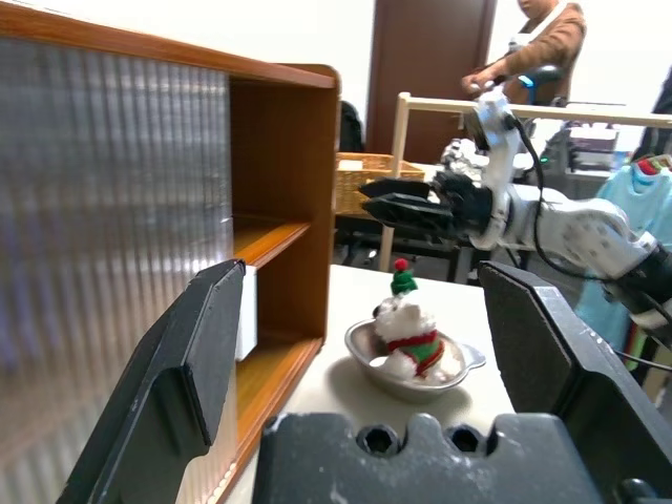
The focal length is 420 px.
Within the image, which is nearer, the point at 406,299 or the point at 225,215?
the point at 225,215

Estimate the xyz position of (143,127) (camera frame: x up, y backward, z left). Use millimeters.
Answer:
(59, -192, 90)

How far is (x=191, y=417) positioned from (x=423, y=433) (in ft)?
0.134

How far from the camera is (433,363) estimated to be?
446mm

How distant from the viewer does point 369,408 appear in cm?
43.3

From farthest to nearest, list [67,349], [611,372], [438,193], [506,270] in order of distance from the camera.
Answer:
[438,193] → [67,349] → [506,270] → [611,372]

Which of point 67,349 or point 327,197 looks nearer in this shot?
point 67,349

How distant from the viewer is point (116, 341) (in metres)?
0.192

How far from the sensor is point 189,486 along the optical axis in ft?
0.876

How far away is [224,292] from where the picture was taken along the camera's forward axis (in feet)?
0.305

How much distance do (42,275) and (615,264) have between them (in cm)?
43.9

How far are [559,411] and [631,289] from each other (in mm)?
393

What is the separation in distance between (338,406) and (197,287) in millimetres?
376

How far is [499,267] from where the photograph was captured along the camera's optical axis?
0.349ft

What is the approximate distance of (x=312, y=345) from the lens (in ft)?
1.676

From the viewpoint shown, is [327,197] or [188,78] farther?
[327,197]

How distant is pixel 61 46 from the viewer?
14.6cm

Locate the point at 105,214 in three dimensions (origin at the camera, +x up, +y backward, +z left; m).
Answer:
(0.017, -0.178, 0.100)

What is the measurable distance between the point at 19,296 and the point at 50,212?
0.032 meters

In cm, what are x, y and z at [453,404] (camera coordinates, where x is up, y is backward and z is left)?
(-16.1, -44.2, -12.4)

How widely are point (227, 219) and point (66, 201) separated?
11.6 centimetres

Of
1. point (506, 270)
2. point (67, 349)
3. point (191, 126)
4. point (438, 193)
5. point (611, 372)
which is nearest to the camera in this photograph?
point (611, 372)

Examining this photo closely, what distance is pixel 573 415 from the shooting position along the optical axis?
7.3cm
